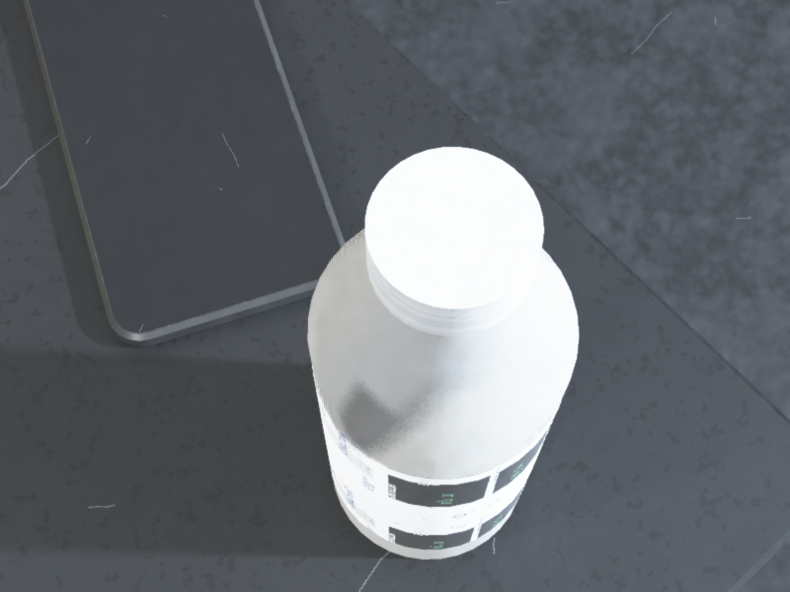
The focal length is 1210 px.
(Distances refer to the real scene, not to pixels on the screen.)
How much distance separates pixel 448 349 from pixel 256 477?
147 millimetres

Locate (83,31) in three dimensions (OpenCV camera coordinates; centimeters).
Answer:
(-10.2, -8.7, 39.6)

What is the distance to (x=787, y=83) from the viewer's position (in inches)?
44.54

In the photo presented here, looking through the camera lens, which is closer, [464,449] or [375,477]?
[464,449]

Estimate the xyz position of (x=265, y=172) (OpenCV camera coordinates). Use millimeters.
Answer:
(-40, -39, 377)

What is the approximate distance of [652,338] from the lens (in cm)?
36.5

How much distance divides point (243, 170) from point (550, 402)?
0.553 feet

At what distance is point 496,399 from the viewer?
0.229 m

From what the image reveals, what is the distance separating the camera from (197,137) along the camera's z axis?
38.1 cm

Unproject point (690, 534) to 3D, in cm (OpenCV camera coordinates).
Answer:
(8.4, 6.7, 34.3)

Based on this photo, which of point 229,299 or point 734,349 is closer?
point 229,299

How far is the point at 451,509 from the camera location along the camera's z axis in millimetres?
280

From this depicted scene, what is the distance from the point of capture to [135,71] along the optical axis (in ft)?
1.281

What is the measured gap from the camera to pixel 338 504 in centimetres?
34.6

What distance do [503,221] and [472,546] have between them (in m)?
0.155

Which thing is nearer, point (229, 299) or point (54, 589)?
point (54, 589)

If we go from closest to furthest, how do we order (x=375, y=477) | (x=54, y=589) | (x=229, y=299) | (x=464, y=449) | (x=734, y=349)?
(x=464, y=449), (x=375, y=477), (x=54, y=589), (x=229, y=299), (x=734, y=349)

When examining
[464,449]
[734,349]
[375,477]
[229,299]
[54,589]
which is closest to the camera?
[464,449]

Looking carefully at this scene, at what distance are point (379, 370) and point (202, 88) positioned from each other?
0.190 metres

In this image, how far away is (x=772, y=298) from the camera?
1049 mm

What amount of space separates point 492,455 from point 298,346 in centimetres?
13.2

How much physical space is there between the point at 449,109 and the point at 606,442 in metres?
0.120

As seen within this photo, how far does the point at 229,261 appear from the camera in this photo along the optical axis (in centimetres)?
36.5
